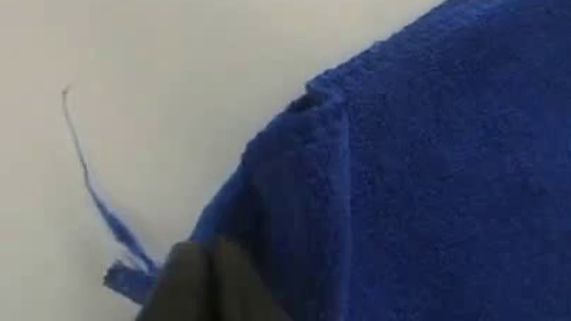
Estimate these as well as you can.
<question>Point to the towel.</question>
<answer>[487, 210]</answer>
